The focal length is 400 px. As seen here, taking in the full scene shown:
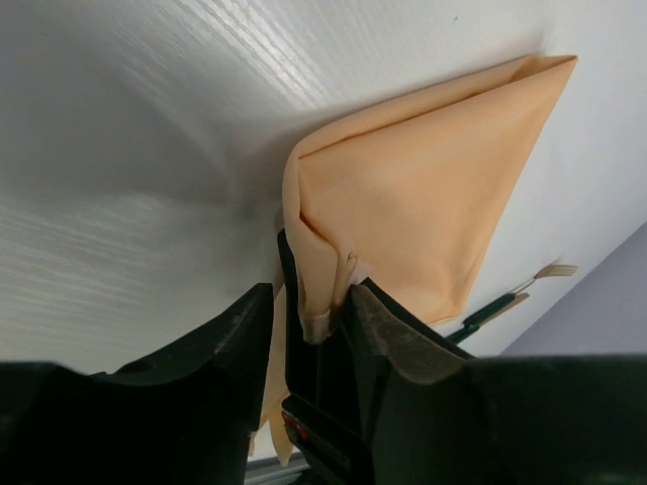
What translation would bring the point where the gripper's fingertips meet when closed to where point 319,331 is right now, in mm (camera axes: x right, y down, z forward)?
(3, 16, 5)

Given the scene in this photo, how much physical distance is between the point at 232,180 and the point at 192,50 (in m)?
0.050

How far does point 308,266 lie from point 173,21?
0.085 meters

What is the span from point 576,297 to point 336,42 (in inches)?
31.27

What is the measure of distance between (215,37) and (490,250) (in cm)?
31.2

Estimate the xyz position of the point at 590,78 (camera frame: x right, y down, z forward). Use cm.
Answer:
(17.4, -11.2, 25.7)

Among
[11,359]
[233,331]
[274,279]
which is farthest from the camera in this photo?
[274,279]

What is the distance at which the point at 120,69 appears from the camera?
110 mm

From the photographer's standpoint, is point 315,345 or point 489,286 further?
point 489,286

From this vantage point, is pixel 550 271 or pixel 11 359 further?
pixel 550 271

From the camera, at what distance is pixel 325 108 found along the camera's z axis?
0.158 meters

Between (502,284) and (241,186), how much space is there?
384 millimetres

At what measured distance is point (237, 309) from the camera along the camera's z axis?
4.47 inches

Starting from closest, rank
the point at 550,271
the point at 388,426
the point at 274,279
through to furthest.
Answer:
the point at 388,426 → the point at 274,279 → the point at 550,271

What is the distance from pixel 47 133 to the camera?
0.363 feet

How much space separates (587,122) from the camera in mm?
299

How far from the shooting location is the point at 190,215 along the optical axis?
0.512 feet

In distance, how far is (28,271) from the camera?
13.4cm

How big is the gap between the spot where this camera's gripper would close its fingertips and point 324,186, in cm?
4.8

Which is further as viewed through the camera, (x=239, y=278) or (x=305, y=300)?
(x=239, y=278)

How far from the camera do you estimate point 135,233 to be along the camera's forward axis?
148 millimetres

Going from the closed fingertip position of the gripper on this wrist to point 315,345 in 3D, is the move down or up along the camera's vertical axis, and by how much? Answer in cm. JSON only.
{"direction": "down", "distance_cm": 2.6}

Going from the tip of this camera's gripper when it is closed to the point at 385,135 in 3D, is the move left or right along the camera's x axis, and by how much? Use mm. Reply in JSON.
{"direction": "right", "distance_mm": 32}

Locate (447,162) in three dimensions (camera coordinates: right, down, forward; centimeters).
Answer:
(6.3, -4.5, 20.6)

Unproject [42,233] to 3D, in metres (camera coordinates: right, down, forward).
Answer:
(-0.093, -0.005, 0.128)

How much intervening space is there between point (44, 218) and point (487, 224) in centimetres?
25.6

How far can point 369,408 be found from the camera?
9.6cm
